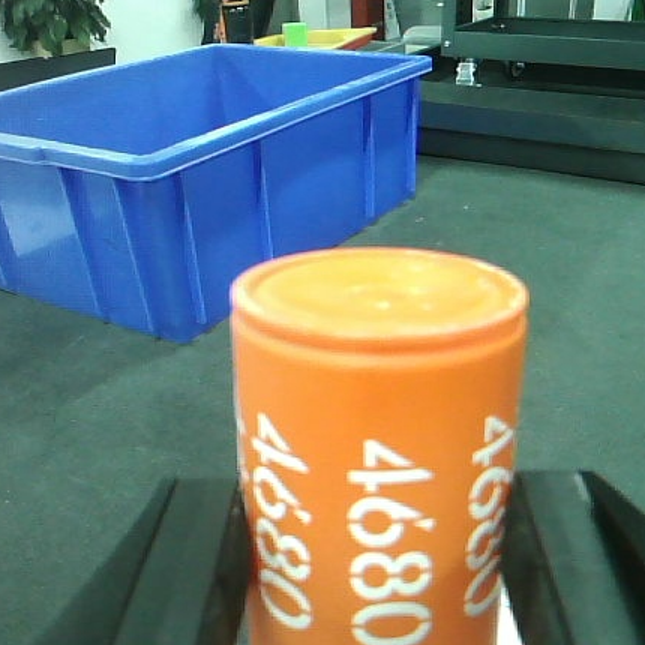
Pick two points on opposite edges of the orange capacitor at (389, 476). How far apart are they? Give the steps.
Physical span ≈ 3.8 cm
Opposite edges: (240, 476), (512, 476)
Span in the image = 512 - 240 = 272 px
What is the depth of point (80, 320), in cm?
70.1
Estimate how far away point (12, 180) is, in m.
0.648
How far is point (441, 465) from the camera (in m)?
0.094
